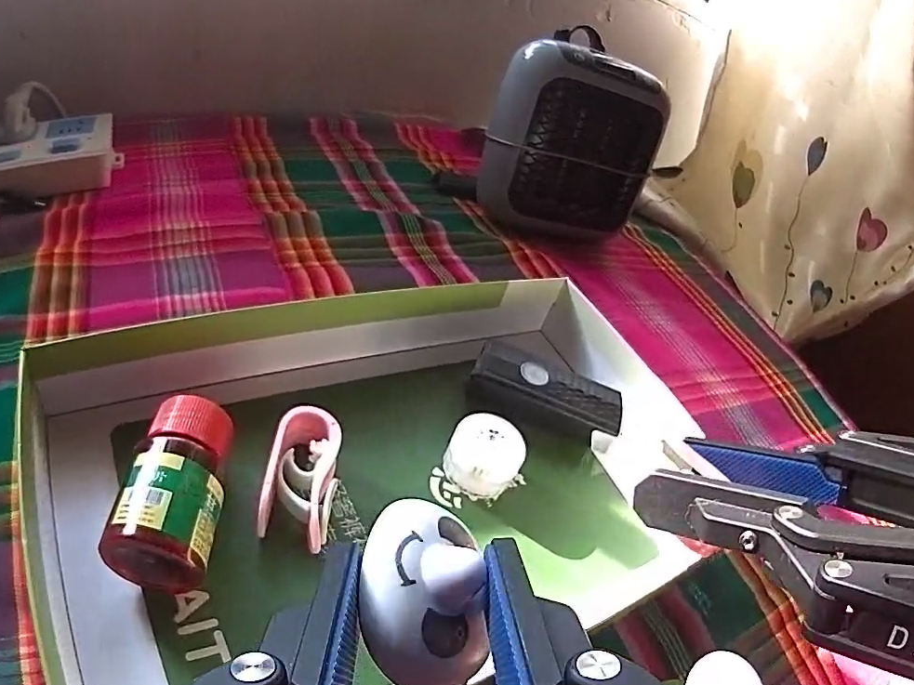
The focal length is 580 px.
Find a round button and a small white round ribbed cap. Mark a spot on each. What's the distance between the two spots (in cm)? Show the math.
Round button: at (533, 374), depth ≈ 23.0 cm
Small white round ribbed cap: at (485, 461), depth ≈ 19.9 cm
Offset across the image ≈ 4.0 cm
Depth offset = 23.0 - 19.9 = 3.1 cm
Distance = sqrt(offset across the image^2 + depth offset^2) = sqrt(4.0^2 + 3.1^2) = 5.1 cm
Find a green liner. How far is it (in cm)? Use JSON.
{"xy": [318, 335], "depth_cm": 21.9}
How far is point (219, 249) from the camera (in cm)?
27.6
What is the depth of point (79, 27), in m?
0.29
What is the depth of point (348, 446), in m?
0.21
